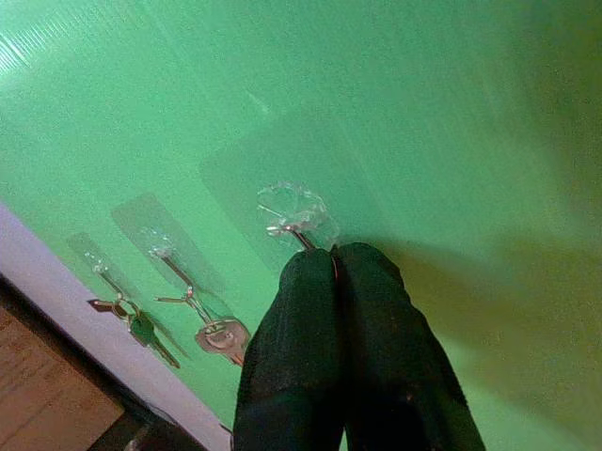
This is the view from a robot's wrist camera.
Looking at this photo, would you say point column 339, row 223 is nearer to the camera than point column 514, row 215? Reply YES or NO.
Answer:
NO
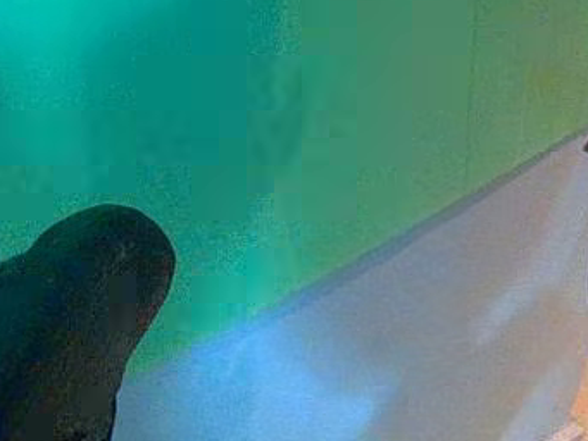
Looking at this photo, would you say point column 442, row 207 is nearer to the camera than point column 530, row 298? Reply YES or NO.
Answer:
YES
